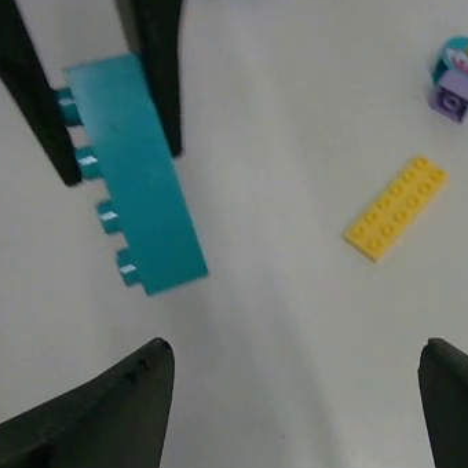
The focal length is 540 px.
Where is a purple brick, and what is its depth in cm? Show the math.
Location: (456, 92)
Opposite edges: (444, 115), (466, 75)
Apparent size = √((466 - 444)² + (115 - 75)²) = 46 px
Physical size ≈ 3.7 cm
Depth = focal length × physical size / apparent size = 540 × 3.7 / 46 = 43.4 cm
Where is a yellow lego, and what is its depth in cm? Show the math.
Location: (395, 209)
Opposite edges: (382, 194), (412, 221)
Apparent size = √((412 - 382)² + (221 - 194)²) = 40 px
Physical size ≈ 3.1 cm
Depth = focal length × physical size / apparent size = 540 × 3.1 / 40 = 41.9 cm
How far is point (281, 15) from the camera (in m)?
0.490
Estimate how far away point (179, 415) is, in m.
0.367
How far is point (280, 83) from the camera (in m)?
0.464
